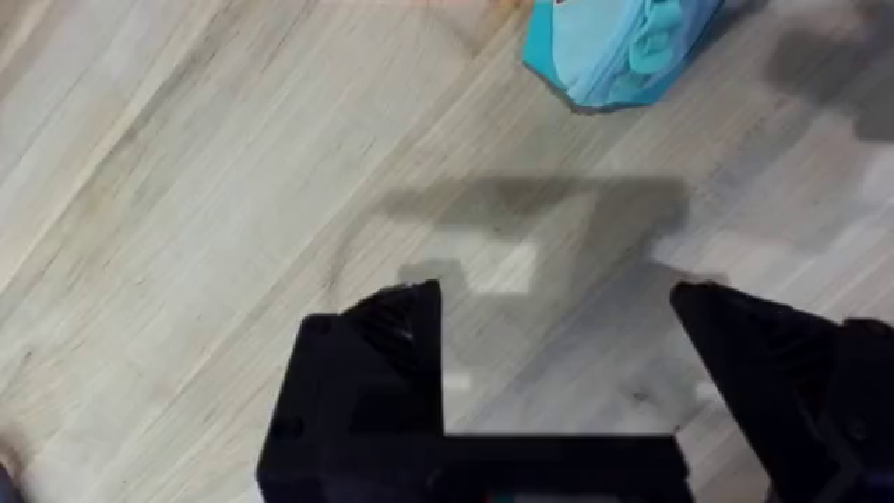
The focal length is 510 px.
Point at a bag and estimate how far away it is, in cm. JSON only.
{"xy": [622, 49], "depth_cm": 21.1}
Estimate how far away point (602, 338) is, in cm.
28.7
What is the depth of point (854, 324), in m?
0.155
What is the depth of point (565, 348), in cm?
29.1
